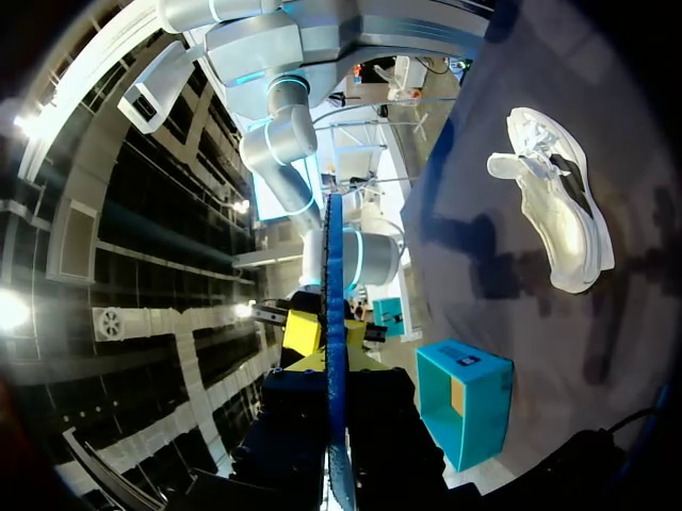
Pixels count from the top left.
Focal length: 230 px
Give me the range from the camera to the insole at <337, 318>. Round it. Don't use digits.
eight centimetres
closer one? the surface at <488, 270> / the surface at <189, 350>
the surface at <488, 270>
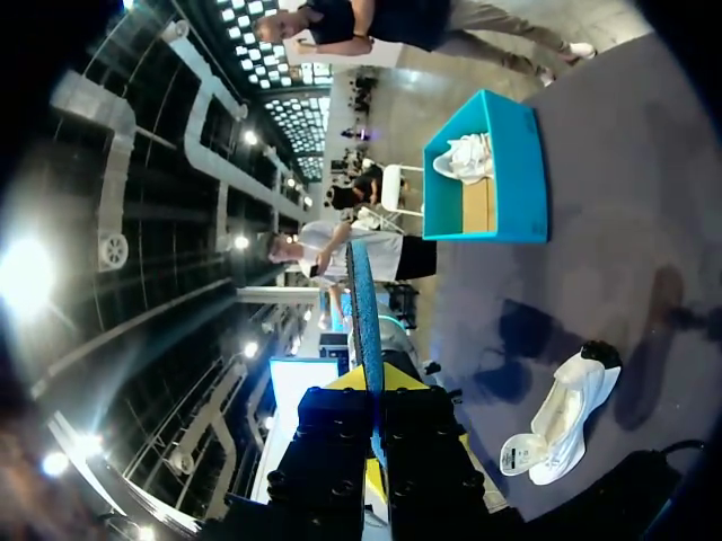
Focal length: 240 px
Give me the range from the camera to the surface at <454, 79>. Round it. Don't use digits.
one hundred eighty-six centimetres
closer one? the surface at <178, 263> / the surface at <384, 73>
the surface at <178, 263>
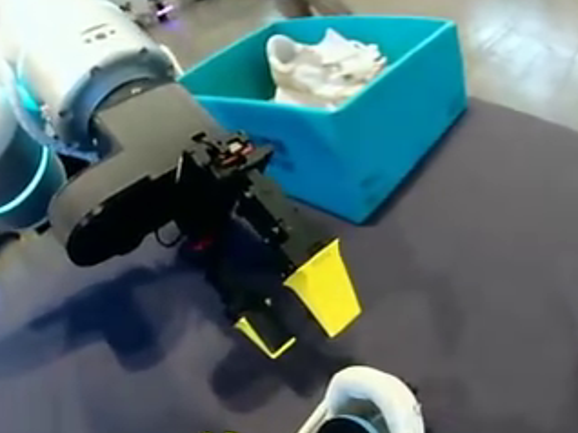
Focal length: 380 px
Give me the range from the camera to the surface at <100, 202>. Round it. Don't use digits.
seventeen centimetres
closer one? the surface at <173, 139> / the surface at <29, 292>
the surface at <173, 139>
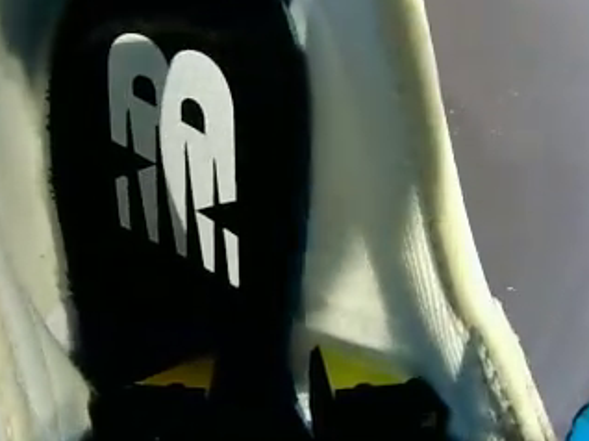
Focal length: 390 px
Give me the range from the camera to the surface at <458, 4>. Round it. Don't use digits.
fourteen centimetres
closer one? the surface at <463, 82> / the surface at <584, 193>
the surface at <463, 82>
